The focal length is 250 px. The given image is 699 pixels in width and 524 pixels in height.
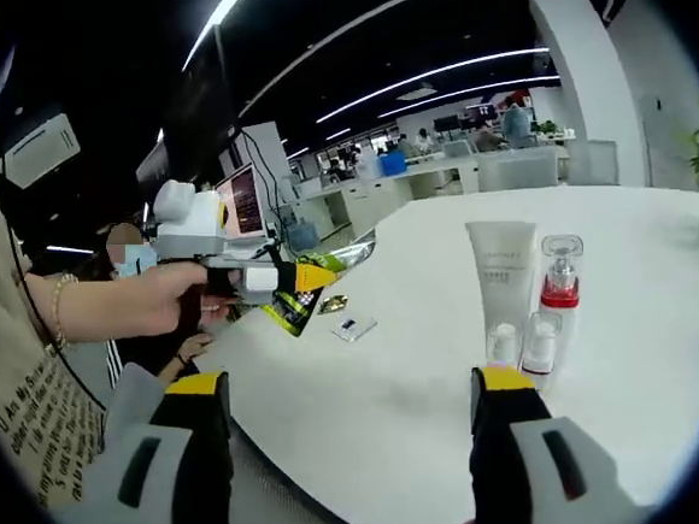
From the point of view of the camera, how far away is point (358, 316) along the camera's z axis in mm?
465

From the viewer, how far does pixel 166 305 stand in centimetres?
19.4

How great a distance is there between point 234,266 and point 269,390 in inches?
9.44

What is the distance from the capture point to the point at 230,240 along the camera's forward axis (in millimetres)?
864

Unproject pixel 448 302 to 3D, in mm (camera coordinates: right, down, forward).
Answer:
(170, 70, 408)

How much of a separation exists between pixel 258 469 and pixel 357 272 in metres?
0.51

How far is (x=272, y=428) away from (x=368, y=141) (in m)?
6.05

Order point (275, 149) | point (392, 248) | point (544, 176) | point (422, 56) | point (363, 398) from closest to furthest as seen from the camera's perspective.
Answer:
point (363, 398), point (392, 248), point (544, 176), point (422, 56), point (275, 149)

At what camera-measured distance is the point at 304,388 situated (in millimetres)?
333

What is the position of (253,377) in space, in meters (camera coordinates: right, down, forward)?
(-0.165, 0.199, 0.382)

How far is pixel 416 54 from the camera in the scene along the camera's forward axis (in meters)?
2.94

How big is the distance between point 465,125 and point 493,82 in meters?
1.58

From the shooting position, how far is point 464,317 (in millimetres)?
359

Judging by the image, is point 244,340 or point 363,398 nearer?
point 363,398

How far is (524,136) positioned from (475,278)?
12.034 ft

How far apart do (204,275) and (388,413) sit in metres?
0.24

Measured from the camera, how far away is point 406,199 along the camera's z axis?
280.6cm

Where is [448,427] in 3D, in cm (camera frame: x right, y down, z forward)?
(10.3, 17.2, 20.8)

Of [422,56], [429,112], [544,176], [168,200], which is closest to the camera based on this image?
[168,200]

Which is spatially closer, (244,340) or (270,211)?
(244,340)

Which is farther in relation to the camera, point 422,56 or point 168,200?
point 422,56

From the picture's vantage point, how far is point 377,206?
2881 millimetres

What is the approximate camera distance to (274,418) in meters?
0.29
